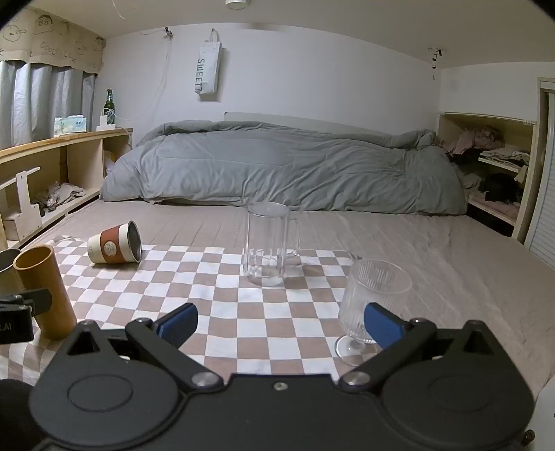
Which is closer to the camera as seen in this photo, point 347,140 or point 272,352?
point 272,352

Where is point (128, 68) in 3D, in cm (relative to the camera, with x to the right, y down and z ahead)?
(-91.6, -102.3, 105.6)

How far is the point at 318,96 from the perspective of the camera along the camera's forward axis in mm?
1292

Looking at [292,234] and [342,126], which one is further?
[342,126]

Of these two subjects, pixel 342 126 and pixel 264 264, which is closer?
pixel 264 264

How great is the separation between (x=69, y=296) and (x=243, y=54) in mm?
1399

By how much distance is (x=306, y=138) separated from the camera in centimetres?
126.7

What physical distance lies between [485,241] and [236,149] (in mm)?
1217

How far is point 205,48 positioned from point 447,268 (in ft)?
4.793

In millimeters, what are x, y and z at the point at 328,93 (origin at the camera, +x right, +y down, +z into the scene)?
(256, -850, 1285)

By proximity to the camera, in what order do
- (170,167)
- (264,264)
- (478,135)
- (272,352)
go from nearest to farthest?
(272,352)
(264,264)
(170,167)
(478,135)

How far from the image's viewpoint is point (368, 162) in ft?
4.005

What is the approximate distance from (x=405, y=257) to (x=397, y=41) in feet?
4.172

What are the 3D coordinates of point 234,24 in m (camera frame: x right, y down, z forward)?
(-0.278, -1.221, 1.045)

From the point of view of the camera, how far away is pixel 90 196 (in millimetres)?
904

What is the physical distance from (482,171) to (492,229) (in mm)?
468

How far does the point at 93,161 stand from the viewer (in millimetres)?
954

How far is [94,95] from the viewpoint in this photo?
1073mm

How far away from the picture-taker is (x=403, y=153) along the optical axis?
136.3 centimetres

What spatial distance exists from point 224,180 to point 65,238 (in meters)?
0.671

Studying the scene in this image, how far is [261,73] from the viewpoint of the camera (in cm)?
120.1

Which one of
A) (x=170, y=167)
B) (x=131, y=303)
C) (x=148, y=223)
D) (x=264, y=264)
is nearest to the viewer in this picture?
(x=131, y=303)

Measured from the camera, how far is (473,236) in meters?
0.942
